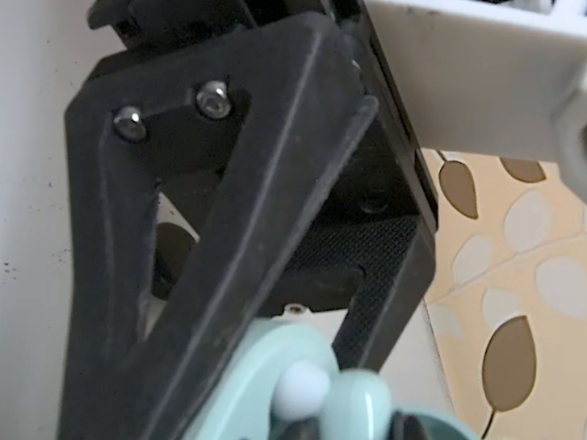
Operator: Roughly how much farther back than the surface at (x=257, y=296) is the surface at (x=563, y=239)?
[A] 0.624 m
[B] 1.189 m
Robot: [A]
Operator: Camera distance of the surface at (x=540, y=213)?
[A] 3.620 m
[B] 0.748 m
[C] 0.340 m
[D] 1.646 m
Robot: [B]
Operator: When you look at this picture and think about how far things are from the camera, which would you say is nearer, the surface at (x=18, y=98) or the surface at (x=94, y=261)?
[A] the surface at (x=18, y=98)
[B] the surface at (x=94, y=261)
Robot: [B]
